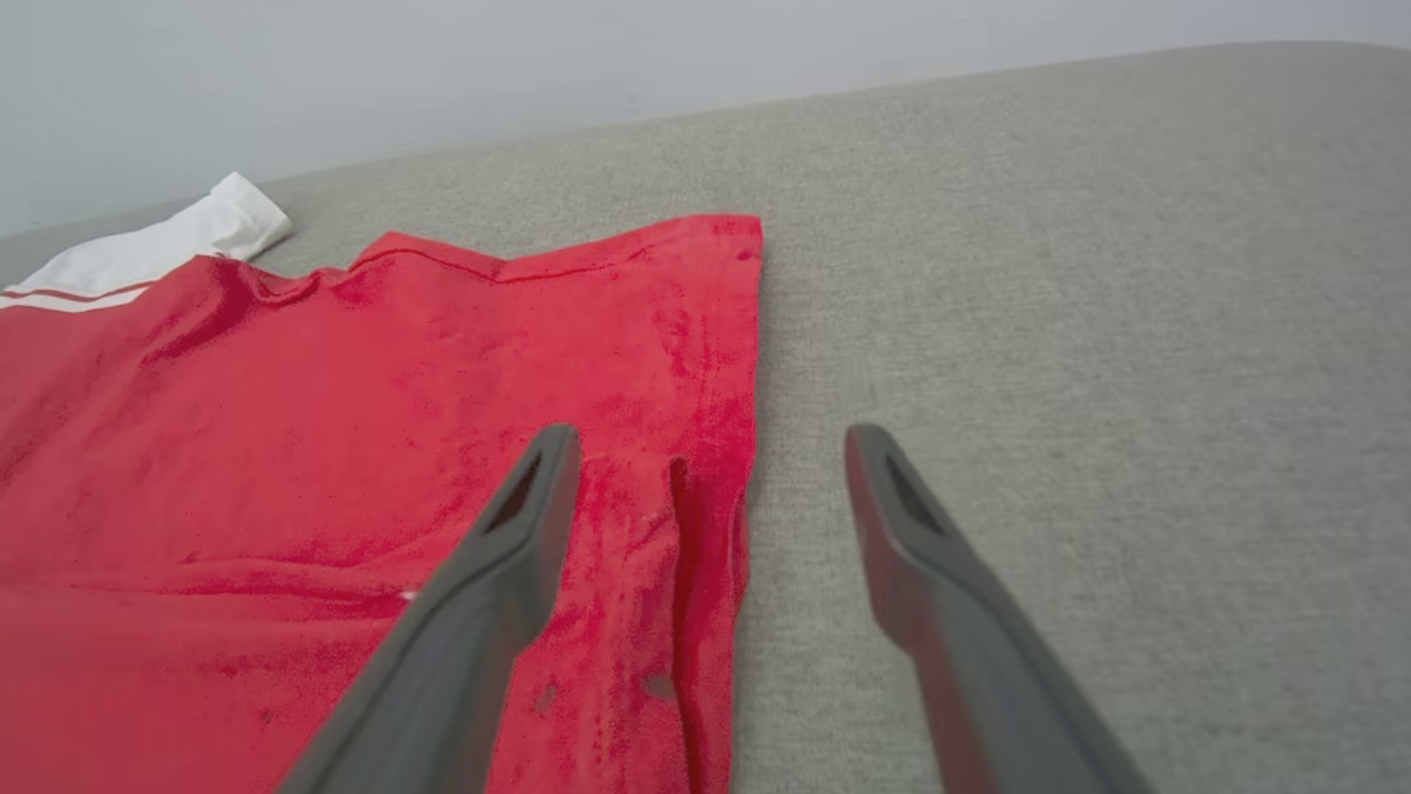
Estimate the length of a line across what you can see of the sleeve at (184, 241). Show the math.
Real size: about 12.1 cm
Endpoints: (42, 307), (272, 201)
Size in pixels = sqrt((272 - 42)^2 + (307 - 201)^2) = 253 px
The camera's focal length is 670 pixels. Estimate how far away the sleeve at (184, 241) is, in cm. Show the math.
Depth = focal length * real size / size in pixels = 670 * 12.1 / 253 = 32.0 cm
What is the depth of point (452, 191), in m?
0.351
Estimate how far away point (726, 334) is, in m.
0.216
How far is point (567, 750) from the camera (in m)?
0.146
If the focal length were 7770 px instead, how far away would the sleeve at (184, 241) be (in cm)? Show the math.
Depth = focal length * real size / size in pixels = 7770 * 12.1 / 253 = 371.6 cm
